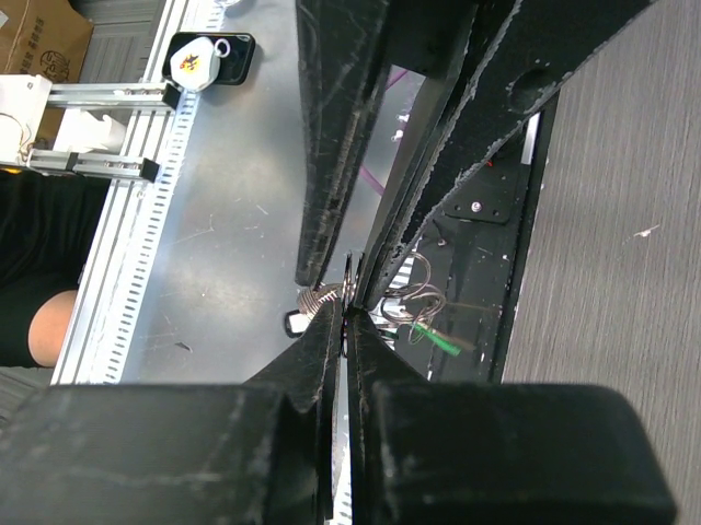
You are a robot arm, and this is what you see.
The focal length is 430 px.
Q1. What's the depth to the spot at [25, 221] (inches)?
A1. 29.8in

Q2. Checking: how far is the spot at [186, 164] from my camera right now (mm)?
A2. 609mm

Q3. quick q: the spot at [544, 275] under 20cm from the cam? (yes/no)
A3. no

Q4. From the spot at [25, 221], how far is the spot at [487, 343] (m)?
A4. 0.803m

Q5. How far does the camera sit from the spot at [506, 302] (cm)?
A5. 43.6cm

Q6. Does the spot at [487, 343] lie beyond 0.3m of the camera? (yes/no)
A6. yes

